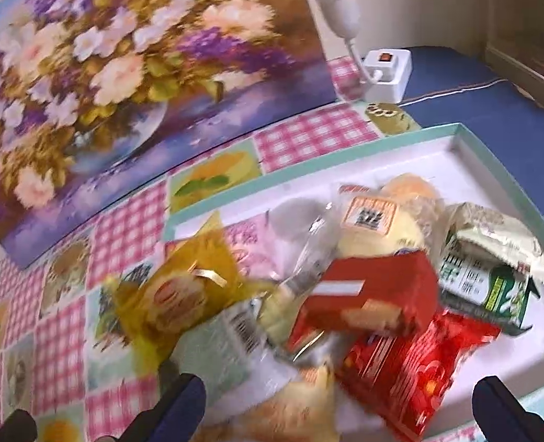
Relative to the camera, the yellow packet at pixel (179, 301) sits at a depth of 0.182m.
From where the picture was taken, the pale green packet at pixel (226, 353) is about 0.146m away.
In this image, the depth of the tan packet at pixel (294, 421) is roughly 0.137m.
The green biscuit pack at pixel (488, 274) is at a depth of 0.161m.
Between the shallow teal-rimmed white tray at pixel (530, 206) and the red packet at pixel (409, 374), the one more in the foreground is the red packet.
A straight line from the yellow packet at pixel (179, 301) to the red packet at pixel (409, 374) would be 0.135m long.
